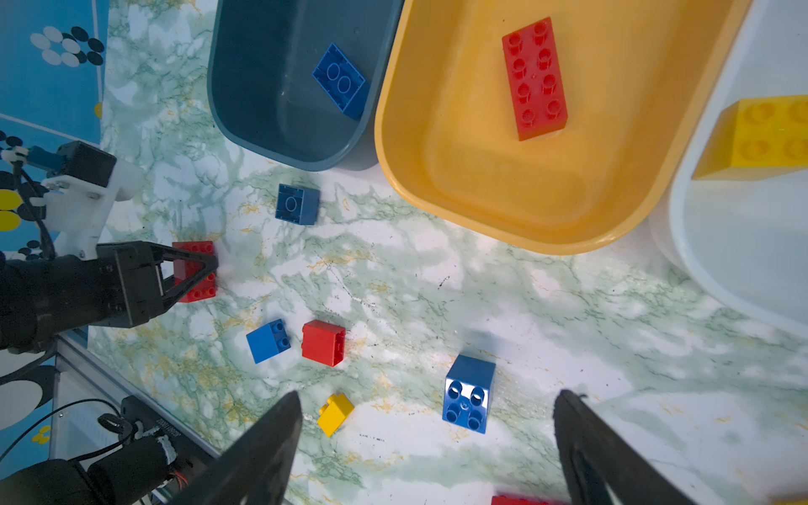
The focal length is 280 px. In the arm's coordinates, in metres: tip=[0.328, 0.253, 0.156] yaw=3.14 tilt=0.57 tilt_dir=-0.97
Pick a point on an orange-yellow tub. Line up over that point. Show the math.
Orange-yellow tub: pixel (525, 210)
Spot straight below the gripper: (482, 310)
Offset right in the picture ≈ 0.033 m
Offset up in the picture ≈ 0.075 m
Picture right, in the arm's axes = (cos(yaw), sin(yaw)) = (cos(3.14), sin(3.14)) = (-1.000, 0.002)
Picture up, in the arm's axes = (-sin(yaw), cos(yaw)) = (-0.002, -1.000)
Move = offset right · picture right + offset up · picture up = 0.033 · (-1.000, 0.002) + 0.075 · (-0.002, -1.000) = (-0.033, -0.075) m
Goal = tip + move = (0.328, 0.253) + (-0.033, -0.075) = (0.295, 0.178) m
Distance to move = √((-0.033)² + (-0.075)²) = 0.082 m
Lined up already (within 0.02 m)? 0.082 ≥ 0.02, so no
